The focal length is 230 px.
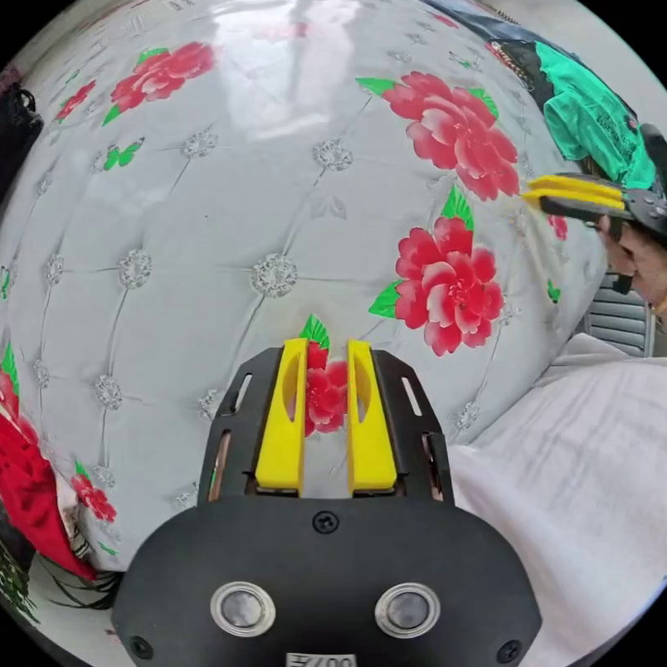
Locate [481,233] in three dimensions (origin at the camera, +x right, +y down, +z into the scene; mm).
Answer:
(133, -90, 174)

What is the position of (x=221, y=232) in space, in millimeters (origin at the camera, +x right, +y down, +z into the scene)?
(-75, -68, 137)

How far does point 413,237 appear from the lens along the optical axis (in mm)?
163

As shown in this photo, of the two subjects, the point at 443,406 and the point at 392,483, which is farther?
the point at 443,406

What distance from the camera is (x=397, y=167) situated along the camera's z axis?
0.15 metres

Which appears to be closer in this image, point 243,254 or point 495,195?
point 243,254

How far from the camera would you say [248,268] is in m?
0.14

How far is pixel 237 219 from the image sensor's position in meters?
0.14

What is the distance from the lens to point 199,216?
133mm

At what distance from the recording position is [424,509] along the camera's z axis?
0.152ft

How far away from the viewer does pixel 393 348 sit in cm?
16.7

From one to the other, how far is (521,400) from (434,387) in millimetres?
126

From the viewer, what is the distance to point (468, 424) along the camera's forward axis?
18.5 cm

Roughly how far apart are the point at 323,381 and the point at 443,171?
0.20m

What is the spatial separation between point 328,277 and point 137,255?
0.14 meters

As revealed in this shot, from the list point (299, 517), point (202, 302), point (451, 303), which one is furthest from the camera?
point (451, 303)

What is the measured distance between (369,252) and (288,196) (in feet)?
0.23

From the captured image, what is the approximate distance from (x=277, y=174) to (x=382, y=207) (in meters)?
0.08

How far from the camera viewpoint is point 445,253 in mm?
169

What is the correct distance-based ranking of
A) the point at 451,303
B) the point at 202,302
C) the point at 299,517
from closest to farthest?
the point at 299,517, the point at 202,302, the point at 451,303

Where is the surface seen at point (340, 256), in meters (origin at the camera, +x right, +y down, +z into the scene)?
(0.005, -0.052, 0.154)

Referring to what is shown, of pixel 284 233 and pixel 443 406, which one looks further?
pixel 443 406
